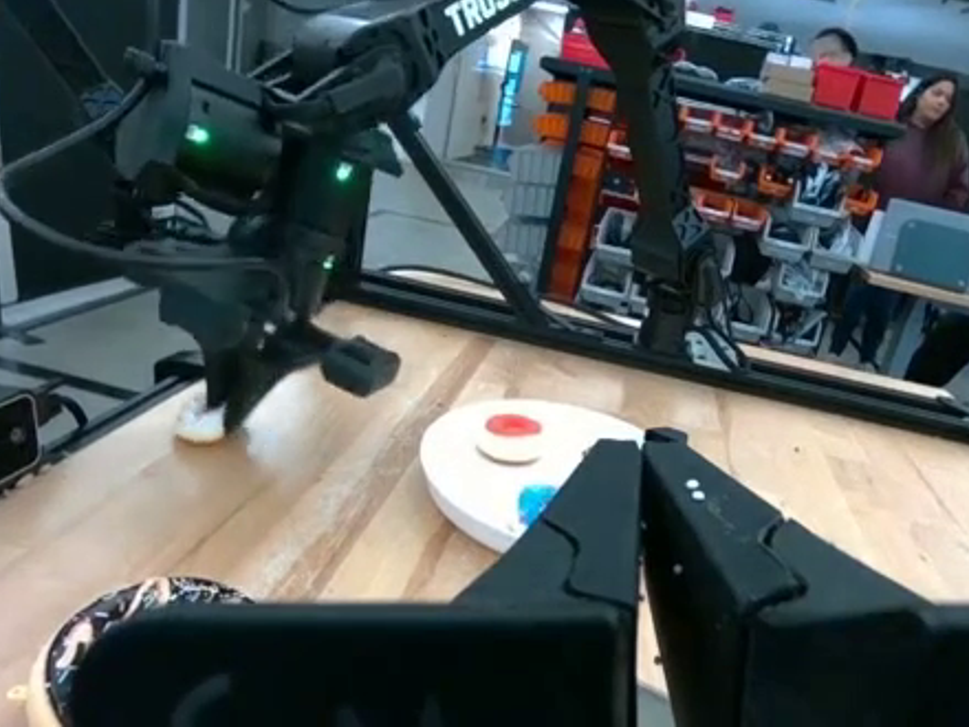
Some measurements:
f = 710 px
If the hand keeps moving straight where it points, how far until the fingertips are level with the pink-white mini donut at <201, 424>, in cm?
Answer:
31.2
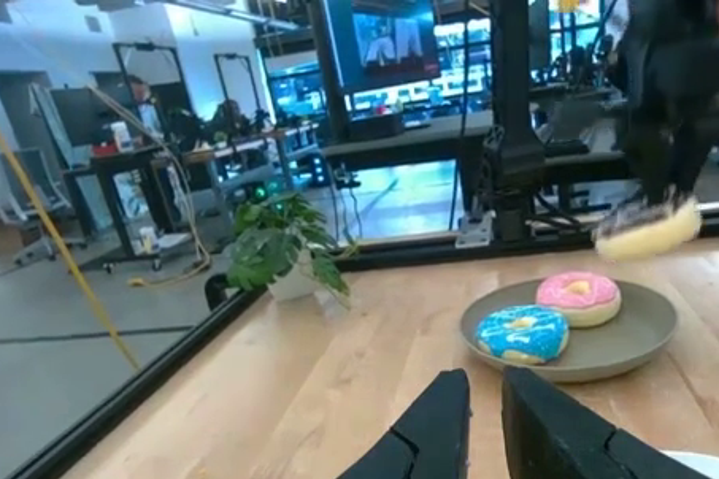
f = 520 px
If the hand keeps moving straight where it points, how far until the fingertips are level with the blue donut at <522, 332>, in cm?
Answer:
31.0
